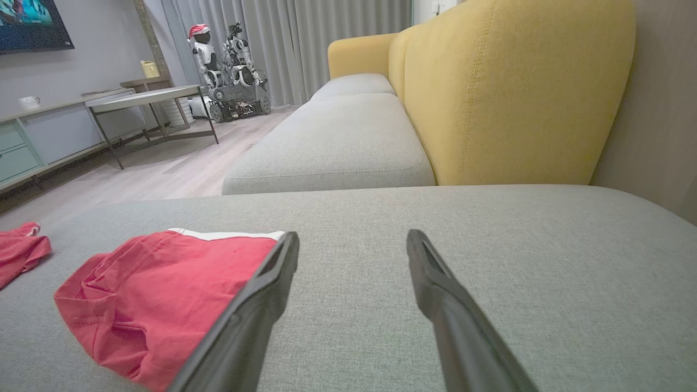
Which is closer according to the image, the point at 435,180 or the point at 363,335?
the point at 363,335

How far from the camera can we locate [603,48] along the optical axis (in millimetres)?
427

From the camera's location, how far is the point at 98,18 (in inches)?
92.90

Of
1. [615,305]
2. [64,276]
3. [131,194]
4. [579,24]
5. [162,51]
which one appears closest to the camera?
[615,305]

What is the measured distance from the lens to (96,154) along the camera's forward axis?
8.009 ft

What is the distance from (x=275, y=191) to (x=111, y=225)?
0.33 meters

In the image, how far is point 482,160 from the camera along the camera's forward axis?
554mm

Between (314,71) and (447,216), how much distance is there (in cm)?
366.5

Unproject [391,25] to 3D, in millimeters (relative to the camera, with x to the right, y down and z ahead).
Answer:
(505, -2277, 3116)

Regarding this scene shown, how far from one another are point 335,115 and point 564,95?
2.378 ft

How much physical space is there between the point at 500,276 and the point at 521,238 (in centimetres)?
7.7

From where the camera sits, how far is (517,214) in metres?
0.36

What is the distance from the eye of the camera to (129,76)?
2717 mm

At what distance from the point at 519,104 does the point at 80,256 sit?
0.76m

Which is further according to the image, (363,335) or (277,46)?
(277,46)

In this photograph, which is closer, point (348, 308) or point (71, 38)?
point (348, 308)

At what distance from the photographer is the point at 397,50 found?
165.2 centimetres

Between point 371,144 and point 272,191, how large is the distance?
0.29 m

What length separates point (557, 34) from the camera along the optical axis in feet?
1.39

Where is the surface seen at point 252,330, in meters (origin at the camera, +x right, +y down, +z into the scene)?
(-0.024, 0.029, 0.068)

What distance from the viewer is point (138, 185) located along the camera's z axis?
164.5cm

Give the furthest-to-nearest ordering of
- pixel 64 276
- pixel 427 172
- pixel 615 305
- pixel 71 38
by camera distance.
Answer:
1. pixel 71 38
2. pixel 427 172
3. pixel 64 276
4. pixel 615 305

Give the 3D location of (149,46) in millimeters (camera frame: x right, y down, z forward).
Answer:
(-2257, -1951, 2941)
